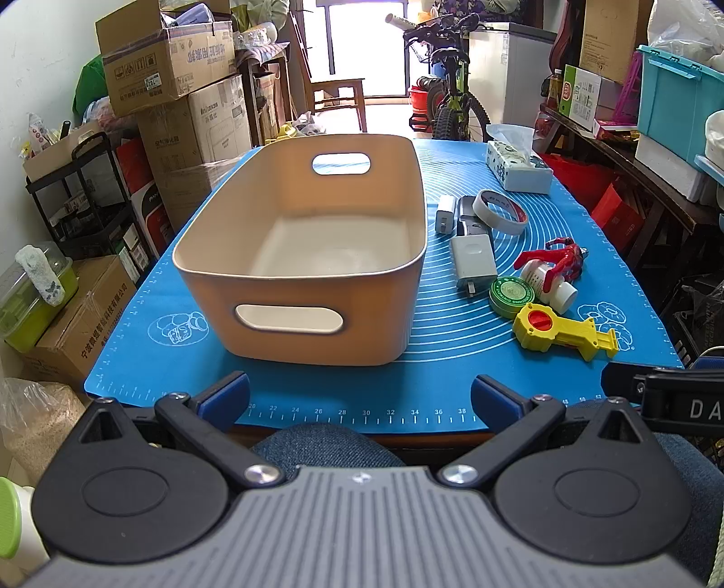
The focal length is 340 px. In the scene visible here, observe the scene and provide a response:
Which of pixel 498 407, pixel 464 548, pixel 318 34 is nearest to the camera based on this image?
pixel 464 548

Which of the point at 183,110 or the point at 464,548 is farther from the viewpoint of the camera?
the point at 183,110

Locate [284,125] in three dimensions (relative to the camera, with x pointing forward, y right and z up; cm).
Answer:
(172.6, -45.3, 99.0)

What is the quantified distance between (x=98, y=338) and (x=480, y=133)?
1.857m

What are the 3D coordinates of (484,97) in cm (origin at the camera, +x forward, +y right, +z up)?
(159.4, 68.9, 113.5)

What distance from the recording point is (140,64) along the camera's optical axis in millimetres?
655

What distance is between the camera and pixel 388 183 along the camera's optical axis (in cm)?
46.3

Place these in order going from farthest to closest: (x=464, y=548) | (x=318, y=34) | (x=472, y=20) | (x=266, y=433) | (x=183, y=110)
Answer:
(x=318, y=34) → (x=472, y=20) → (x=183, y=110) → (x=266, y=433) → (x=464, y=548)

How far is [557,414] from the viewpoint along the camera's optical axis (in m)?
0.078

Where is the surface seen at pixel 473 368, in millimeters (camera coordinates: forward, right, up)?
(297, 101, -65)

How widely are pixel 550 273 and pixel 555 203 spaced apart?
0.289 meters

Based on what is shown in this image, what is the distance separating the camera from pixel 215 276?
22.3 cm

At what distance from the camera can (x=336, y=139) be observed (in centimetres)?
43.3

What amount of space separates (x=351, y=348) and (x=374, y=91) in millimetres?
3394

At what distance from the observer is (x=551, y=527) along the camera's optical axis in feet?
0.133

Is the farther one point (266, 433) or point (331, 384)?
point (331, 384)

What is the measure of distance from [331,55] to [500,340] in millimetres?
3302

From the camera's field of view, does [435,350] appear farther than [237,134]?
No

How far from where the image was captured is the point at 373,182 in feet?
1.536

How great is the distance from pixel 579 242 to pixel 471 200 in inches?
7.16

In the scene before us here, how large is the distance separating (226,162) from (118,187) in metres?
0.424

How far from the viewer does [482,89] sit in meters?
1.600

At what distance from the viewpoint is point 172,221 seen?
46.01 inches
